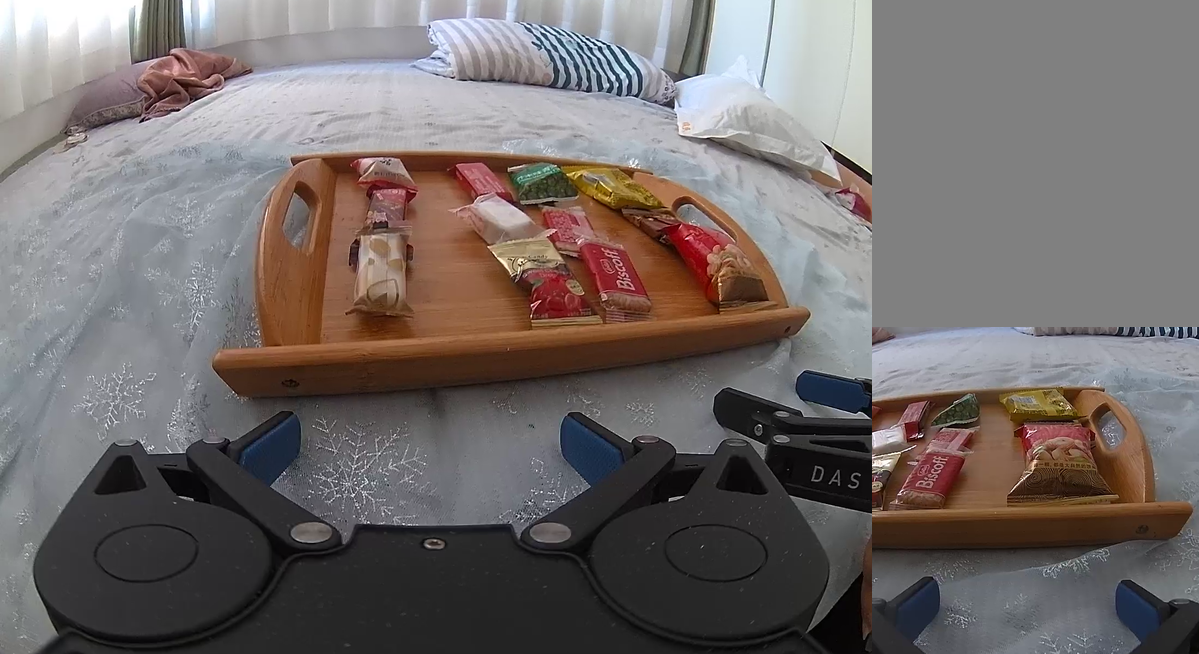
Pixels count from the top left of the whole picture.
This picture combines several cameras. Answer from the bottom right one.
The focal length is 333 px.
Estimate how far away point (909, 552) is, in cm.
19.0
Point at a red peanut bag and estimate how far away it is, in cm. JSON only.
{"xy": [1061, 462], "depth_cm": 19.9}
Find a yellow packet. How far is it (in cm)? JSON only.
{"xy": [1037, 404], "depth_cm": 33.4}
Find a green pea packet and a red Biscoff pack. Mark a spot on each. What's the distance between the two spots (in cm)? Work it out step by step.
Green pea packet: at (959, 417), depth ≈ 32.2 cm
Red Biscoff pack: at (932, 482), depth ≈ 22.4 cm
Gap in the image plane ≈ 7.1 cm
Depth gap = 32.2 - 22.4 = 9.8 cm
Straight-line distance = √(gap in the image plane² + depth gap²) = √(7.1² + 9.8²) = 12.1 cm
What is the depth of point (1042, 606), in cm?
15.4
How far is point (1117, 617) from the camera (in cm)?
14.9
